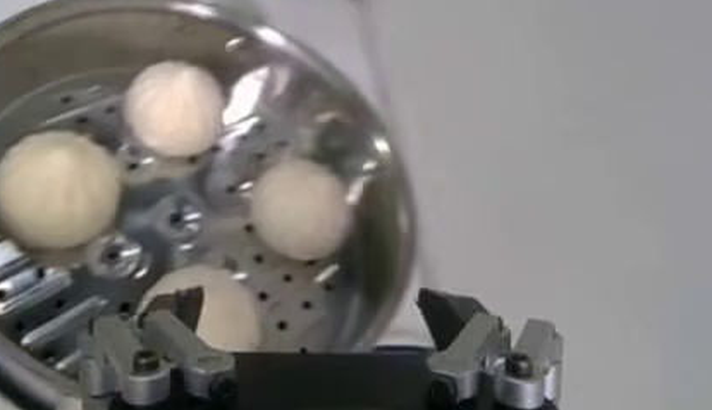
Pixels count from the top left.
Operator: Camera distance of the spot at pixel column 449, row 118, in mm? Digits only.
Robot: 669
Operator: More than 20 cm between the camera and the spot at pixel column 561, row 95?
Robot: Yes
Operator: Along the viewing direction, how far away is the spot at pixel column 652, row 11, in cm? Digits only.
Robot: 45.4
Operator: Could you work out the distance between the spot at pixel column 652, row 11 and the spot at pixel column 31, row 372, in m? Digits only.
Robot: 0.480
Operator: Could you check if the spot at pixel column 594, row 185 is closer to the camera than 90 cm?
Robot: Yes
